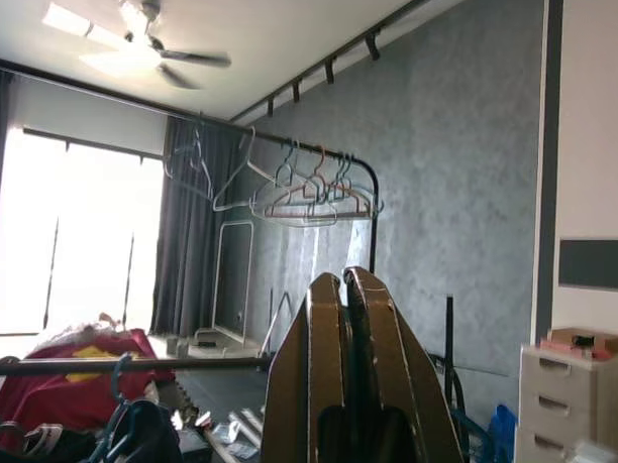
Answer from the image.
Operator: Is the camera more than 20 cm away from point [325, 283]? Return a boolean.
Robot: False
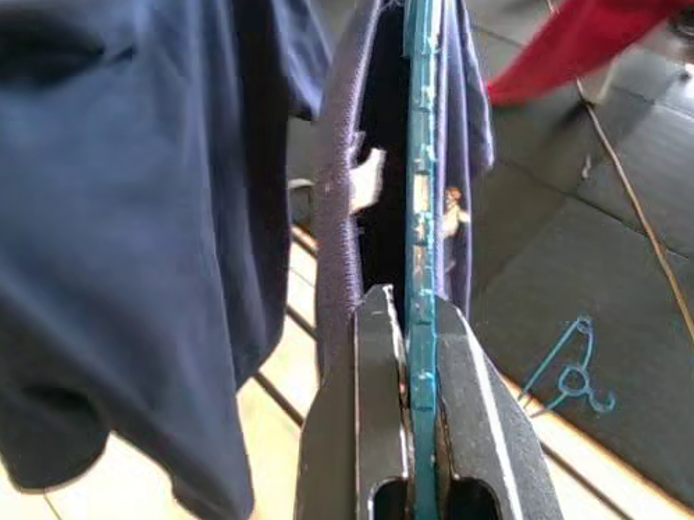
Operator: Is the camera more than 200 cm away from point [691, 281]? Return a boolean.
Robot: False
